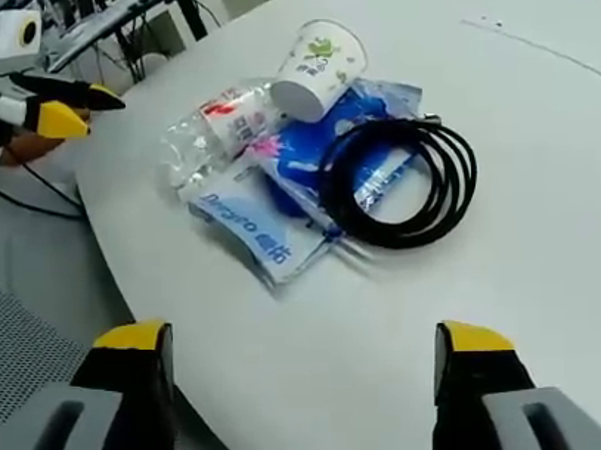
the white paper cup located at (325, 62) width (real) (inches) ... 2.2
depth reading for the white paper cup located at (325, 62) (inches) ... 9.6
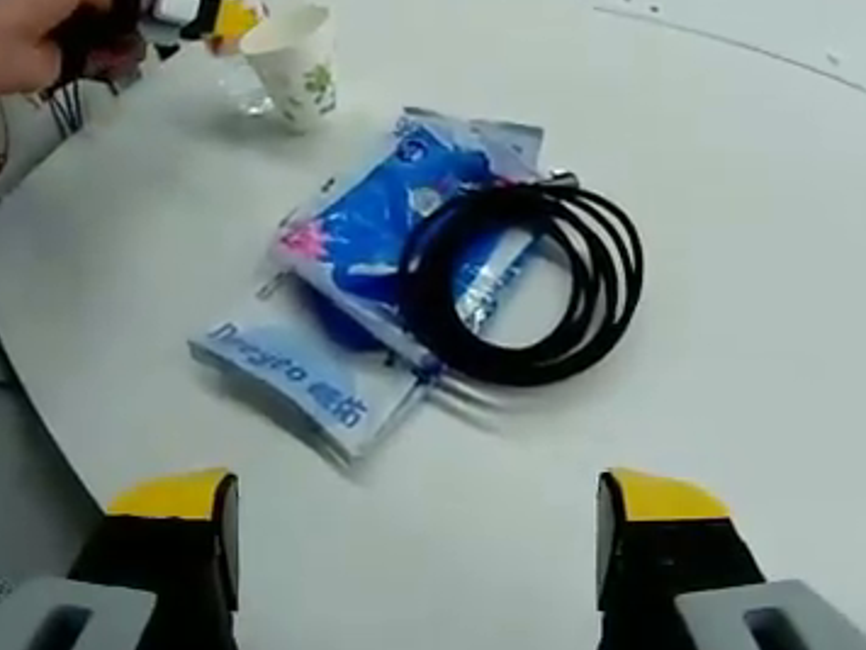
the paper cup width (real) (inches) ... 2.1
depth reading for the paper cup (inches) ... 13.9
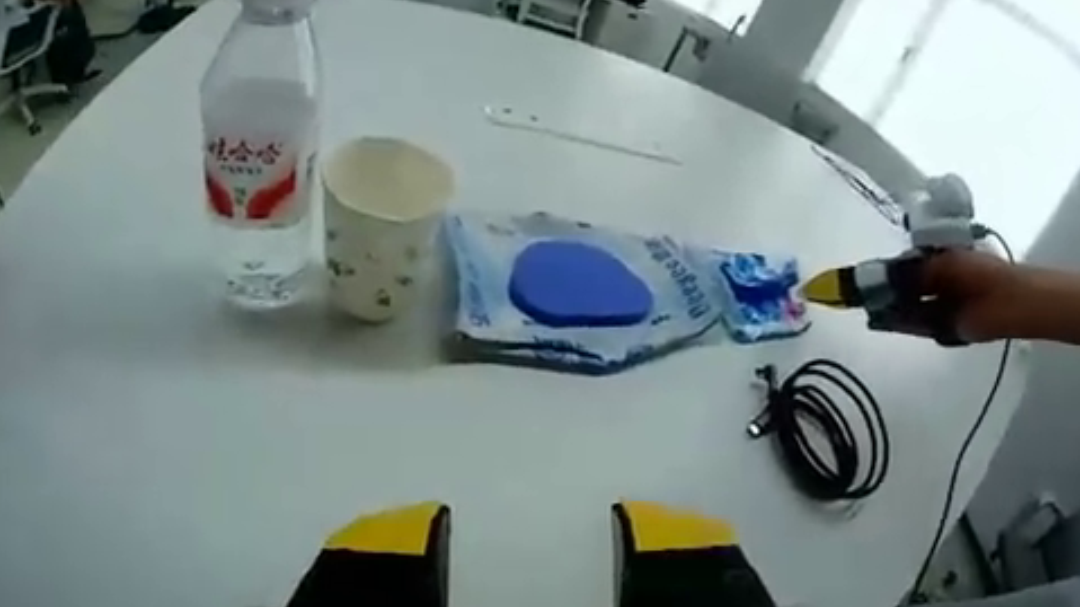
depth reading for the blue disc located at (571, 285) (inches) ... 12.4
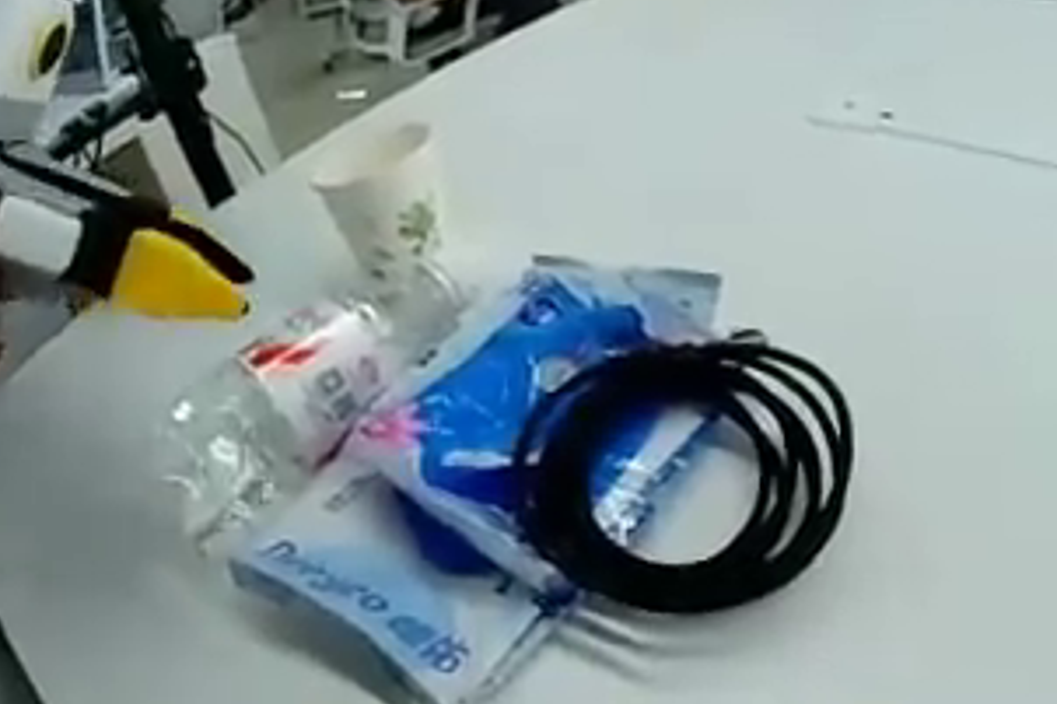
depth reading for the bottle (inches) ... 11.2
